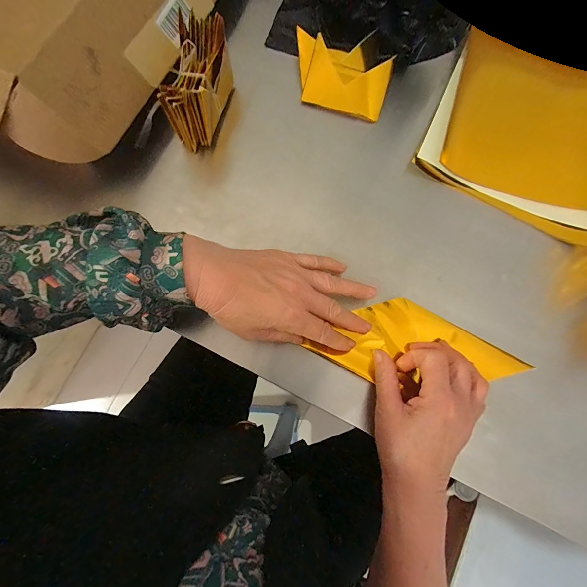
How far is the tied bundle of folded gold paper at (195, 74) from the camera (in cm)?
34.2
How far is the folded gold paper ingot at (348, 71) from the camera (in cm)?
37.9
